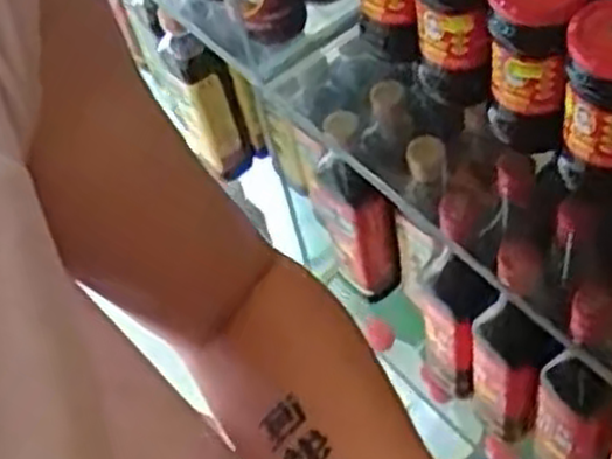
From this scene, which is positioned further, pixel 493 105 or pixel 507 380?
pixel 507 380

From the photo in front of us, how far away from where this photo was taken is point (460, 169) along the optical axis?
86.5cm

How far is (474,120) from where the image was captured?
784 mm

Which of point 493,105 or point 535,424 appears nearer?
point 493,105

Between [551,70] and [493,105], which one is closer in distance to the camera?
[551,70]

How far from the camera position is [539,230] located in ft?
2.446

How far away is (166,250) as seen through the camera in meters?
0.393

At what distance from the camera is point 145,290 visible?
15.73 inches

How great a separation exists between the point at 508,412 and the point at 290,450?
43.4 cm

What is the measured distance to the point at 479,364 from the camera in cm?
75.9

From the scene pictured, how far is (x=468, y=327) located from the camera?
0.754 metres

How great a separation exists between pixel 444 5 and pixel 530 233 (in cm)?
24.2

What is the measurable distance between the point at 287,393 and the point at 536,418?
410 millimetres

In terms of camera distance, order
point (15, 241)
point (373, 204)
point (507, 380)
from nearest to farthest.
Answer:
point (15, 241), point (507, 380), point (373, 204)

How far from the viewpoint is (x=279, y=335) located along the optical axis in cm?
43.0

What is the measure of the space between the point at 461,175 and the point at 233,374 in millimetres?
483

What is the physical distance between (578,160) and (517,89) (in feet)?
0.207

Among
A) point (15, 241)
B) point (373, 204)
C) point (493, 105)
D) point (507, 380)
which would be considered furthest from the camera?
point (373, 204)

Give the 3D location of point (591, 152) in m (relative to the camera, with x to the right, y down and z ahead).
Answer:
(0.187, -0.050, 0.567)

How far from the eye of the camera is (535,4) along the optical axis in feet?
1.796

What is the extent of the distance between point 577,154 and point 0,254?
419 mm

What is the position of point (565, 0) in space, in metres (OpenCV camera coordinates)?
(0.163, -0.144, 0.540)

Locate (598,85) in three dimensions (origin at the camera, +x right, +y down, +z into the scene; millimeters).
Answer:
(173, -85, 510)
